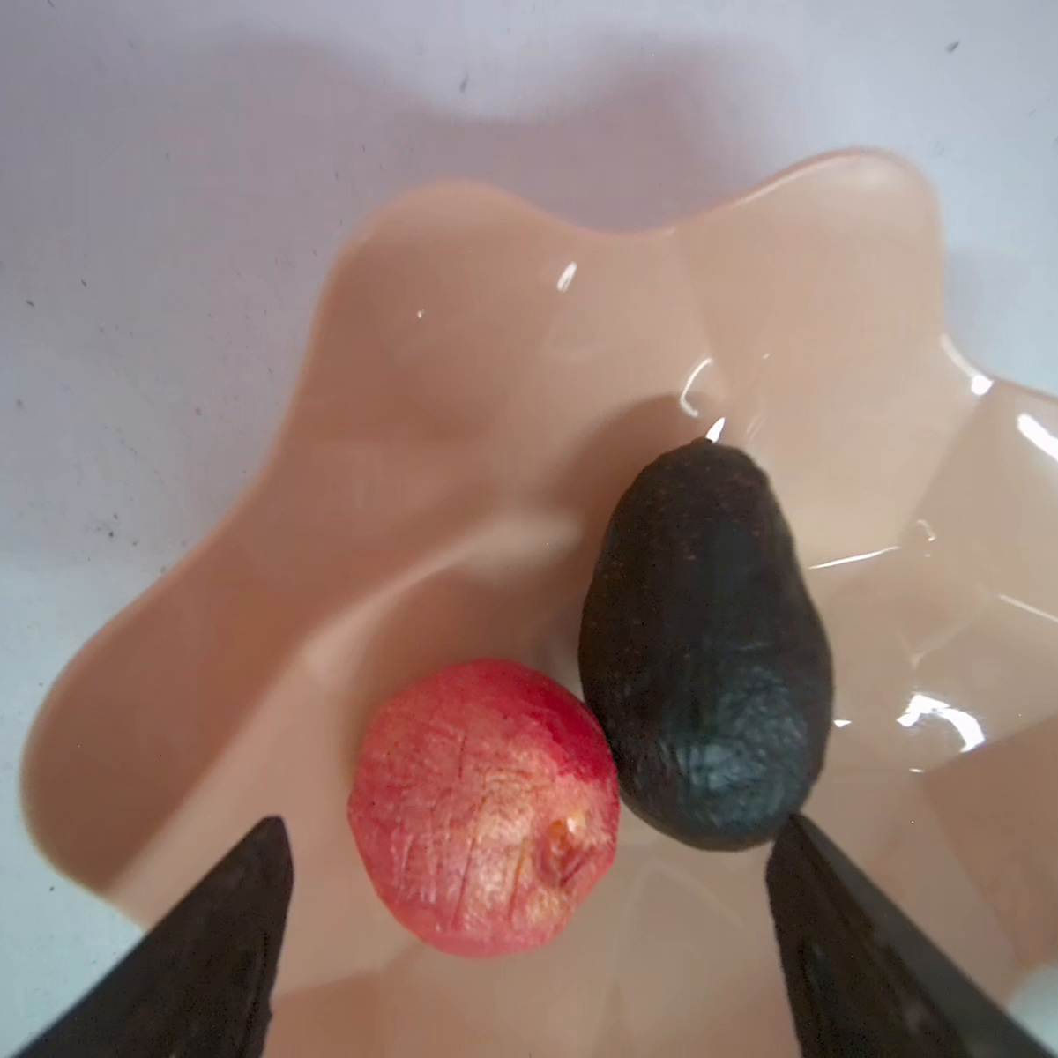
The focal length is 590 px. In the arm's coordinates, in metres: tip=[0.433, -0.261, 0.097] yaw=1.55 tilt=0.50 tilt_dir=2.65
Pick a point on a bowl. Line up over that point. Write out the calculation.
Bowl: pixel (524, 350)
Spot straight below the gripper: (498, 805)
Error right in the image ≈ 0.010 m
Error up in the image ≈ 0.085 m
Image right, in the arm's axes = (cos(yaw), sin(yaw)) = (cos(1.55), sin(1.55)) = (0.021, 1.000)
Image up, in the arm's axes = (-sin(yaw), cos(yaw)) = (-1.000, 0.021)
Move = error right × image right + error up × image up = 0.010 × (0.021, 1.000) + 0.085 × (-1.000, 0.021) = (-0.085, 0.012) m
Target = tip + move = (0.433, -0.261) + (-0.085, 0.012) = (0.348, -0.249) m
Length of the move = √((-0.085)² + 0.012²) = 0.086 m
Already lined up (within 0.02 m)? 0.086 ≥ 0.02, so no
